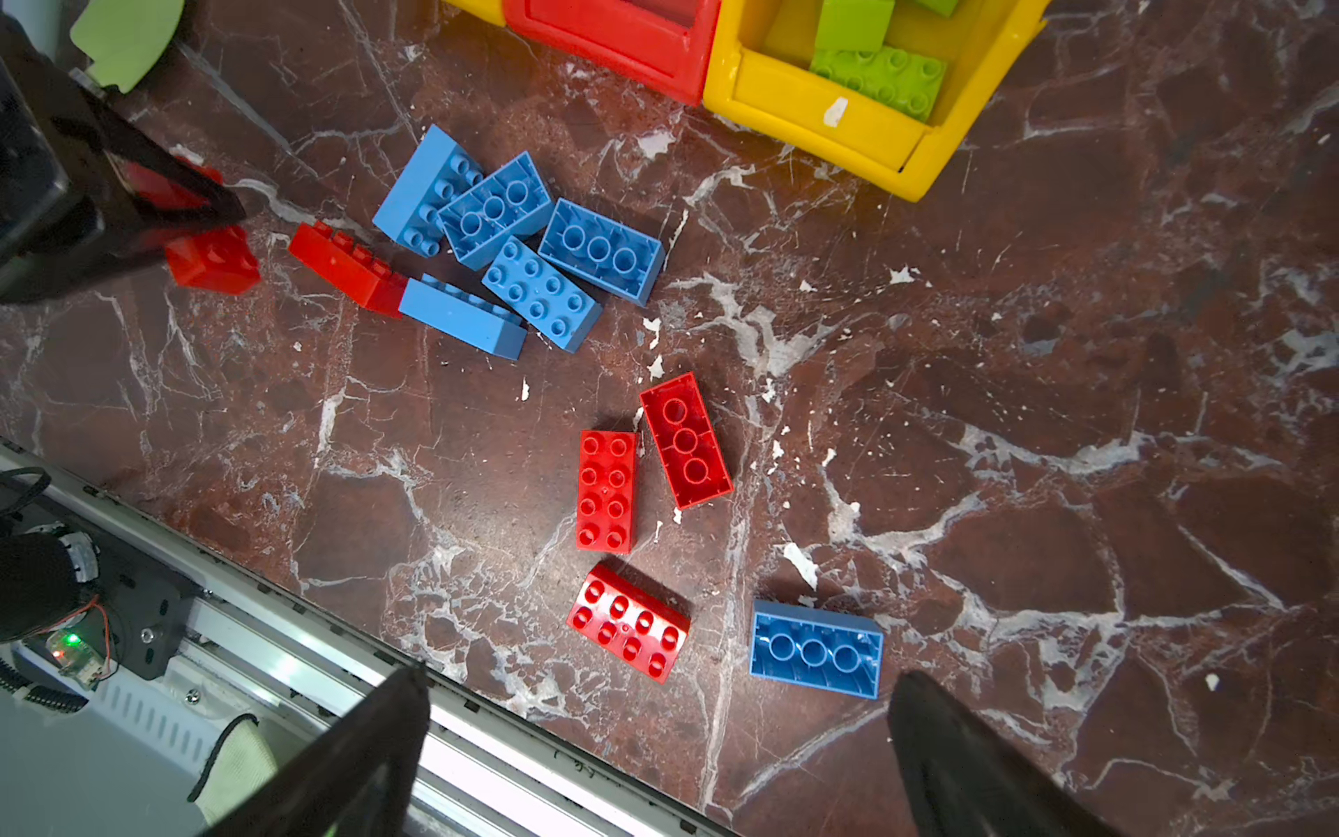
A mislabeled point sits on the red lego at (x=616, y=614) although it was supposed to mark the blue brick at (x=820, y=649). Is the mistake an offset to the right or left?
left
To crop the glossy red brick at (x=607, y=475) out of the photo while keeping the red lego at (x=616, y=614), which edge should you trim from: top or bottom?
top
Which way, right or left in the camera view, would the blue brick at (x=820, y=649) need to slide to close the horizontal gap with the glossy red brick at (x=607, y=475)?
left
